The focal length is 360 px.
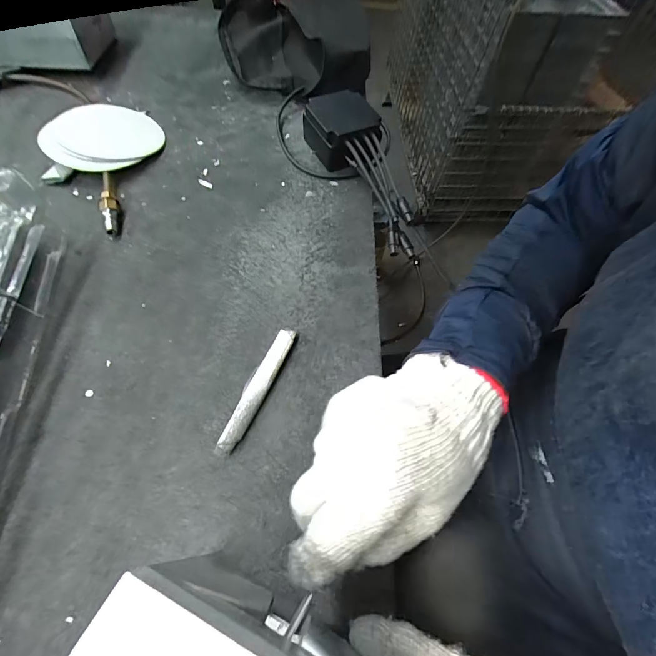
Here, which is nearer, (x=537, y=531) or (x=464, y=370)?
(x=464, y=370)

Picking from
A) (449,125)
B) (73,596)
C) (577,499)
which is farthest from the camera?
(449,125)

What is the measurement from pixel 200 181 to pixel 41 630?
42.2cm

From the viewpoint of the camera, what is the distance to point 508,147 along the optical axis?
47.76 inches

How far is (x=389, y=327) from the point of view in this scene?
1253 mm

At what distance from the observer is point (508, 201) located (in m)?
1.402

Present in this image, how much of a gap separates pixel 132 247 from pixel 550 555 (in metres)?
0.465

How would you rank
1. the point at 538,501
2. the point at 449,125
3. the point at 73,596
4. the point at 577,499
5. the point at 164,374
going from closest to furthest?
the point at 577,499
the point at 73,596
the point at 538,501
the point at 164,374
the point at 449,125

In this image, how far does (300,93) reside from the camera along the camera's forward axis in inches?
19.66

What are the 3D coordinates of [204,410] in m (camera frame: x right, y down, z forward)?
(-0.103, 0.069, 0.296)

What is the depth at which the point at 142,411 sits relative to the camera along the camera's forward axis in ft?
0.963

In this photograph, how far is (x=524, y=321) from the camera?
0.842 ft

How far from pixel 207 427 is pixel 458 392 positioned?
0.648 feet

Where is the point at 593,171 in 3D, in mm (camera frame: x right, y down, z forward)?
(190, -112, 254)

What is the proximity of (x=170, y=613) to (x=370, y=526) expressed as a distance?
88mm

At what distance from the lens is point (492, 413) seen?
0.729 feet

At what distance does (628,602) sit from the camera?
17.9 cm

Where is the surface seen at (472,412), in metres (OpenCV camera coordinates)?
(0.087, 0.050, 0.213)

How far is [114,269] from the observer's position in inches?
14.14

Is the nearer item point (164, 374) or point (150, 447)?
point (150, 447)

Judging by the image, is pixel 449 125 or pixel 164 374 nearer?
pixel 164 374

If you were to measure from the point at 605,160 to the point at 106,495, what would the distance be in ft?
1.414

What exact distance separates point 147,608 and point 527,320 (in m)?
0.269
